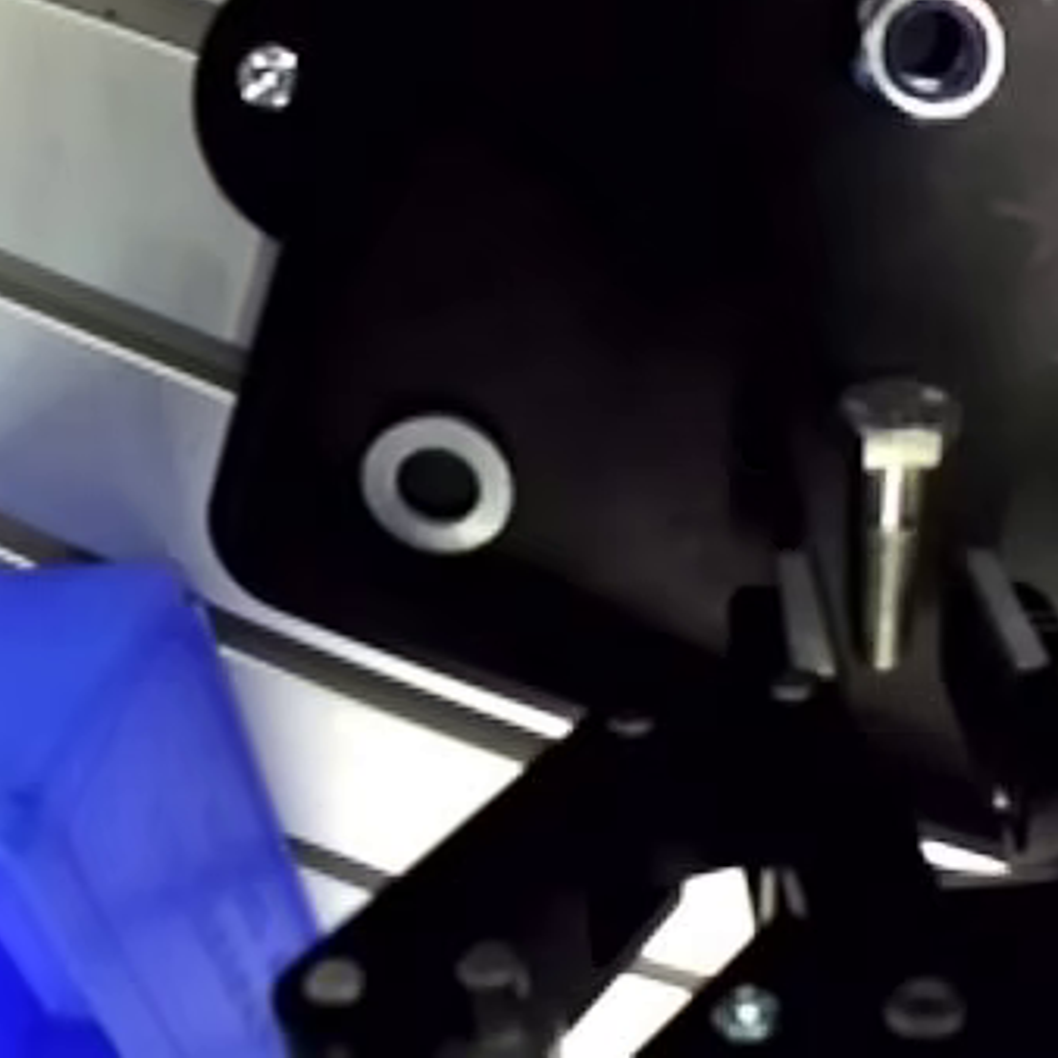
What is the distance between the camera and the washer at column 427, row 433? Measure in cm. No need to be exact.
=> 18 cm
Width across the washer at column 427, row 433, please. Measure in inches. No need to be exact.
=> 1 in
